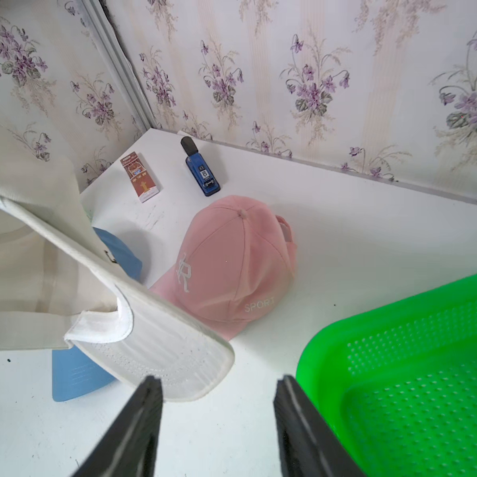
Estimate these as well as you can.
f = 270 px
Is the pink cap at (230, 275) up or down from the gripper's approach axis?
down
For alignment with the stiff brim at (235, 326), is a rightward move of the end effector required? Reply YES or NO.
YES
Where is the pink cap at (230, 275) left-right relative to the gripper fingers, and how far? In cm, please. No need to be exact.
2cm right
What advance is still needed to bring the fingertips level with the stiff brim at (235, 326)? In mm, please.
approximately 224mm
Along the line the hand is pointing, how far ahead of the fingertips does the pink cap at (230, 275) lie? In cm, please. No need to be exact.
approximately 23cm
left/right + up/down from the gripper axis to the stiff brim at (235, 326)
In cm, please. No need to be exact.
3cm right, then 19cm down
